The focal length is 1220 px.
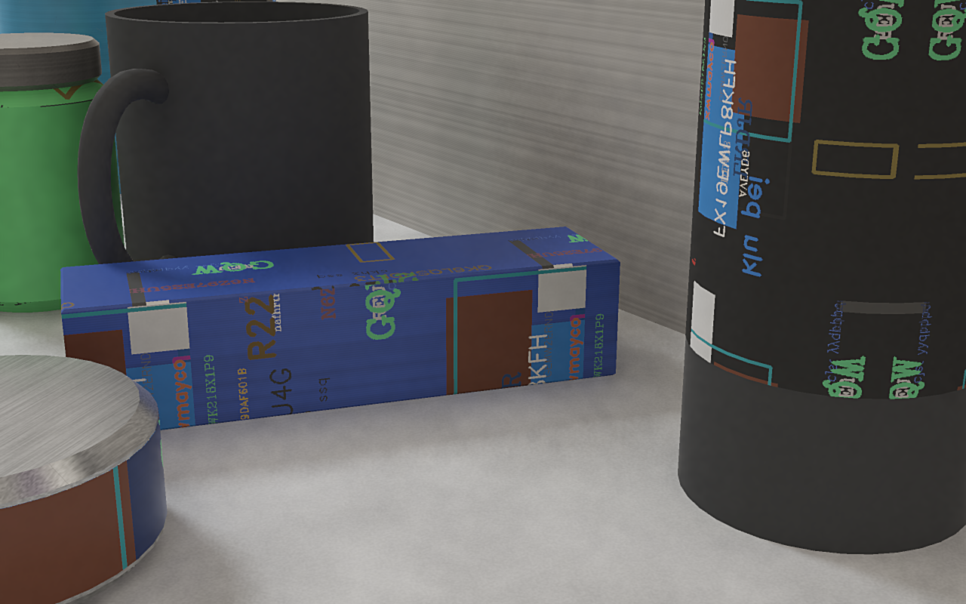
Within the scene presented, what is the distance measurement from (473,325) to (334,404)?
0.161 ft

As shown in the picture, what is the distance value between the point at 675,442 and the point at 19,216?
0.825 ft

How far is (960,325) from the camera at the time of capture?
27.8 cm

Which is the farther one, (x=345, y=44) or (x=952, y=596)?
(x=345, y=44)

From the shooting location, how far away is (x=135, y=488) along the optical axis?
27.5 centimetres

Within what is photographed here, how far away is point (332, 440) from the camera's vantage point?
0.352 m

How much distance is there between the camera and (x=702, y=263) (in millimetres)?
300

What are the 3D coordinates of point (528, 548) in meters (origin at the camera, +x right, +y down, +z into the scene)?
(0.011, 0.059, 0.294)

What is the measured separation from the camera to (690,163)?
423 mm

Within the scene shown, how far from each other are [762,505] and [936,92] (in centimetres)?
10.5

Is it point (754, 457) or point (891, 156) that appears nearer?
point (891, 156)

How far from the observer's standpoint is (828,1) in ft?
0.842

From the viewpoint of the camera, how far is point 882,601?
0.272 meters

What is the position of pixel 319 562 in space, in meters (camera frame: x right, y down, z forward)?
(-0.038, 0.061, 0.287)

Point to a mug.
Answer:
(230, 130)

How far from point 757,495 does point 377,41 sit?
34.7 cm

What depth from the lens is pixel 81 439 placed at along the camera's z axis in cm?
26.8

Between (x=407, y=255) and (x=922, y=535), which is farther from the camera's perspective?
(x=407, y=255)
